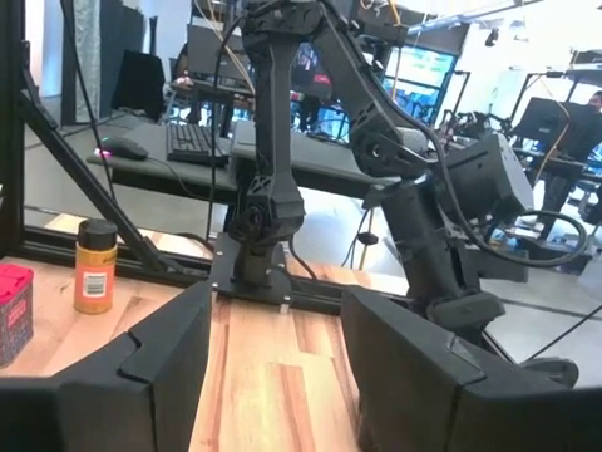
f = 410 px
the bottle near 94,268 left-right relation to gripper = Left
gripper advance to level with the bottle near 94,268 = 34.0 centimetres
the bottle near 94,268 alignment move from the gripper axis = 19.3 centimetres to the left, 15.8 centimetres down
